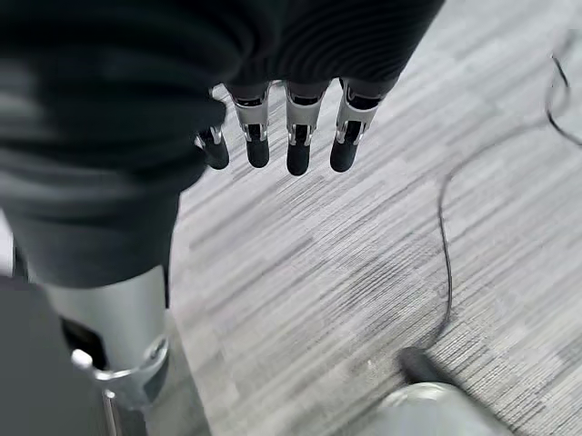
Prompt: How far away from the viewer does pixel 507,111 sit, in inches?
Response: That's 29.1 in.

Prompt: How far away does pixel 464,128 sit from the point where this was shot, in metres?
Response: Estimated at 0.758 m.

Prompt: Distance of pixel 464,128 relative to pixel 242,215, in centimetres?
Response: Estimated: 64.6 cm.

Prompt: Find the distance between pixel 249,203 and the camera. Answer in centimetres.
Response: Its depth is about 88.0 cm.

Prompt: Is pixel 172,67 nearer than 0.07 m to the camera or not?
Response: Yes

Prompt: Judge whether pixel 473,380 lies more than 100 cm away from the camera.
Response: No

